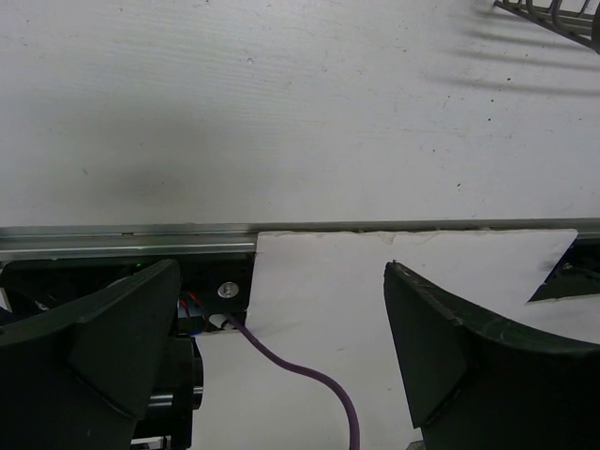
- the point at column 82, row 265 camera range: 0.299 m.
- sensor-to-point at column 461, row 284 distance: 0.452 m.
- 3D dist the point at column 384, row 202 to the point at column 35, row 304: 0.319 m.
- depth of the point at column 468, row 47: 0.285 m.
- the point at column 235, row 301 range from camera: 0.365 m.
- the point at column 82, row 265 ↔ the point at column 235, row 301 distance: 0.139 m.
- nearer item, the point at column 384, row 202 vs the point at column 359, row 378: The point at column 384, row 202.
